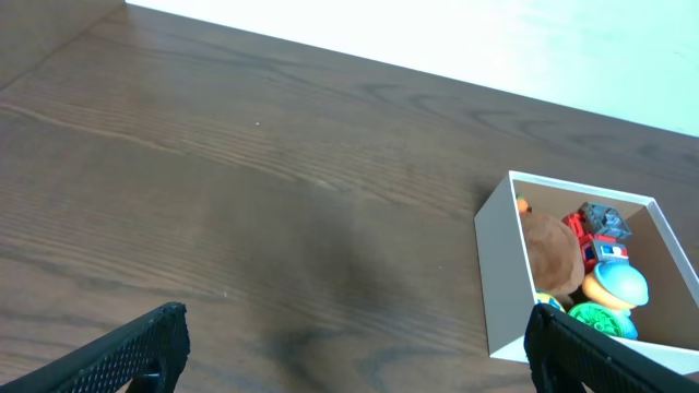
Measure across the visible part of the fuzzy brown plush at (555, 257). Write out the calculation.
Physical size ≈ 8.9 cm
Opposite edges: (545, 212), (563, 293)
Apparent size = √((563 − 545)² + (293 − 212)²) = 83 px
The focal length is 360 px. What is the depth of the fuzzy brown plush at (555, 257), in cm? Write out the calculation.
Distance = focal length × physical size ÷ apparent size = 360 × 8.9 ÷ 83 = 38.6 cm
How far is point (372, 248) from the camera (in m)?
0.45
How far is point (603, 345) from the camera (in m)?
0.07
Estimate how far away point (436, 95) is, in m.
0.66
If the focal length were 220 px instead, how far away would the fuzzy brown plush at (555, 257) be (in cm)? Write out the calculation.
Distance = focal length × physical size ÷ apparent size = 220 × 8.9 ÷ 83 = 23.6 cm
